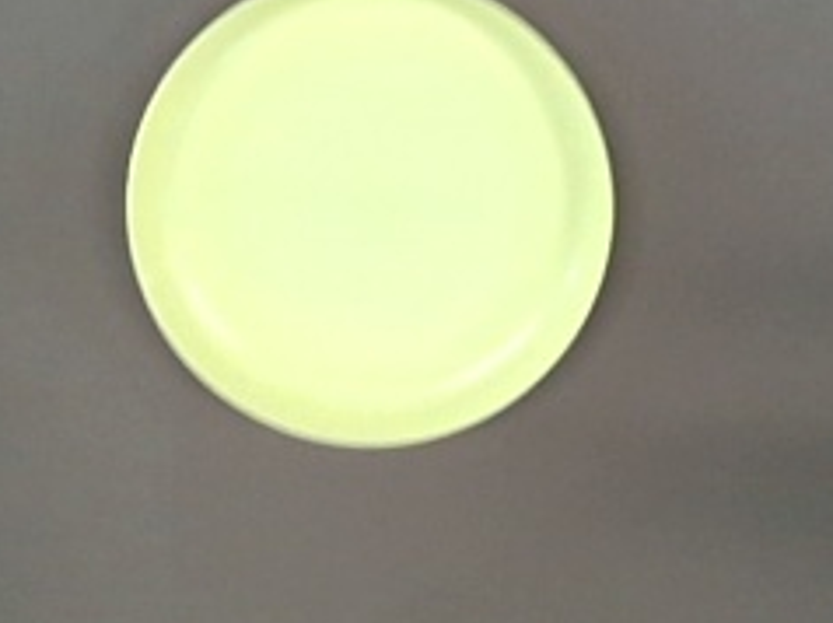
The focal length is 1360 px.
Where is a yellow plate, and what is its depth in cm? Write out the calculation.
Location: (372, 162)
Edge pixels: (127, 206), (610, 206)
Size in the image = 610 - 127 = 483 px
Physical size: about 18.3 cm
Distance from the camera = focal length * physical size / size in the image = 1360 * 18.3 / 483 = 51.5 cm
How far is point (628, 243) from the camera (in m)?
0.529
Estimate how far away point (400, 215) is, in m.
0.525
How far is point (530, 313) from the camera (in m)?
0.532
